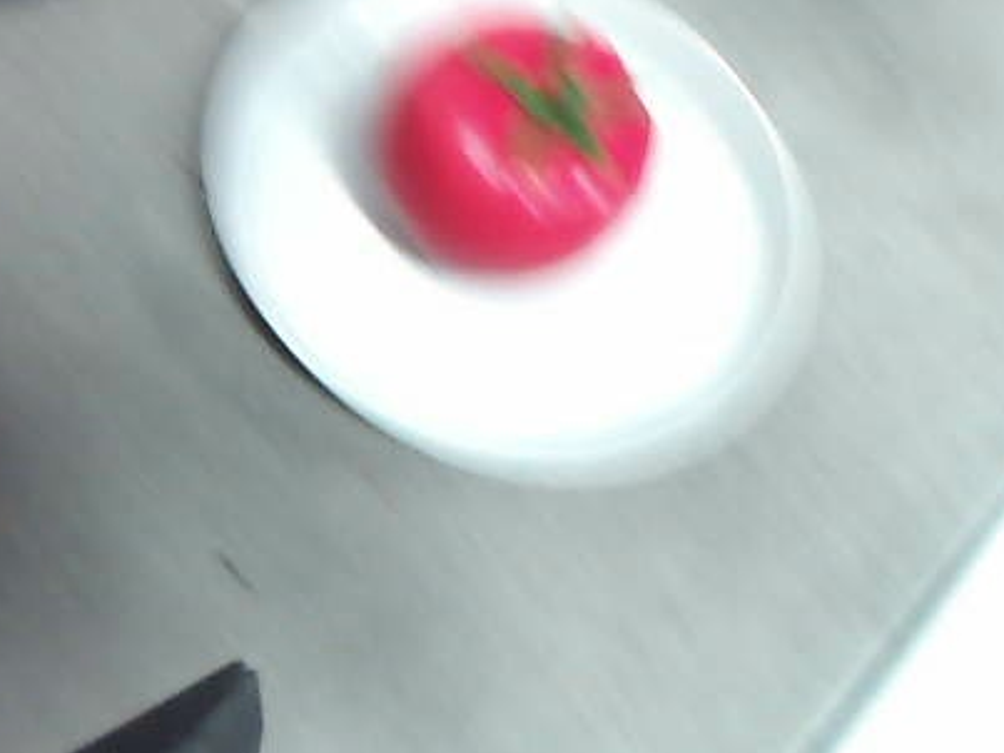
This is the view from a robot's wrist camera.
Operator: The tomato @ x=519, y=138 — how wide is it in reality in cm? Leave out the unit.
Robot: 7.4
